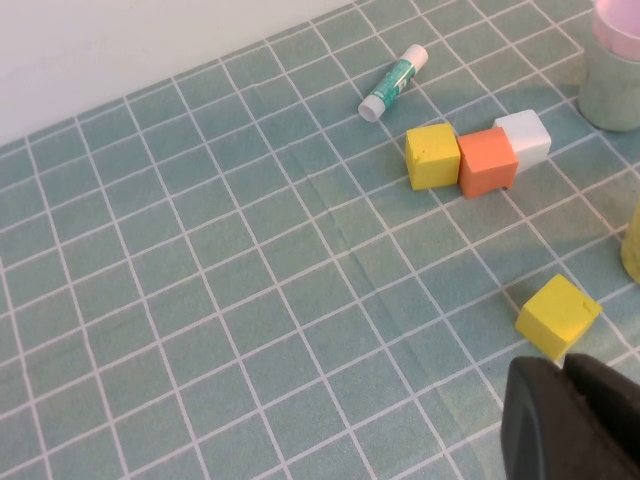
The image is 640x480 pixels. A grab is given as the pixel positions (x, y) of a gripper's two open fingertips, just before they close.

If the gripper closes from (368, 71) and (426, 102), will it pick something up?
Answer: Yes

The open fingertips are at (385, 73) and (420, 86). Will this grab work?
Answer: Yes

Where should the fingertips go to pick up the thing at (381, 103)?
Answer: [[376, 79], [415, 97]]

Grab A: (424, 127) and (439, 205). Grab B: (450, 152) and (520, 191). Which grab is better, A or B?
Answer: A

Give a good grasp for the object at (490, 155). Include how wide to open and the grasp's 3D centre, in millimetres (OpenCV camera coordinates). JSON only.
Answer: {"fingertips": [[466, 203], [486, 125]], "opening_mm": 78, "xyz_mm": [122, -65, 477]}

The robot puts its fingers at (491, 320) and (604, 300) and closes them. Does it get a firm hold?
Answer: Yes

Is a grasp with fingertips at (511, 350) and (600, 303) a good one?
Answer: Yes

